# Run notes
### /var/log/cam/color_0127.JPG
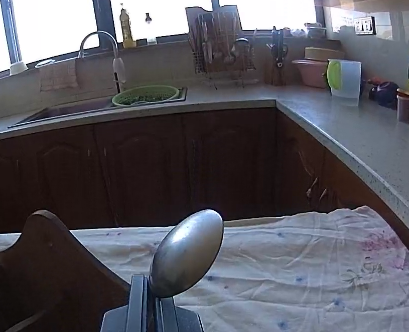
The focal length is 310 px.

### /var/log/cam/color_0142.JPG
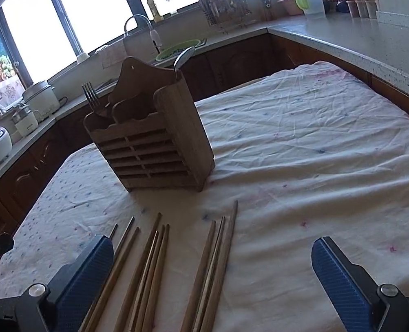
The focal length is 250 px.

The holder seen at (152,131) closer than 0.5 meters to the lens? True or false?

True.

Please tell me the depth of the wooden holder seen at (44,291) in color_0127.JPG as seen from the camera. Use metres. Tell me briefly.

Depth: 0.16 meters.

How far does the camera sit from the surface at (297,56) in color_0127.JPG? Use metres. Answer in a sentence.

Its depth is about 1.51 meters.

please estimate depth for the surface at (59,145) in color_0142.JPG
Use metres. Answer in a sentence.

It's about 1.46 meters away.

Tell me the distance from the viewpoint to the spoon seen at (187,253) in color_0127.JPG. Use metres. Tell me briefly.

0.10 meters, roughly.

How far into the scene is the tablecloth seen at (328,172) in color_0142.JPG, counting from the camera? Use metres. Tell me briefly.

0.26 meters from the camera.

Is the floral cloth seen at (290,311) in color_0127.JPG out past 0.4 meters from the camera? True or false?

False.

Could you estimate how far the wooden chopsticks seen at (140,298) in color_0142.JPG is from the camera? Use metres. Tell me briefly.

Looks like 0.21 meters.

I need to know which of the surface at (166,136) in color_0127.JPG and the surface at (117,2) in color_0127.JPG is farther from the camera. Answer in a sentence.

The surface at (117,2) in color_0127.JPG, it's more distant.

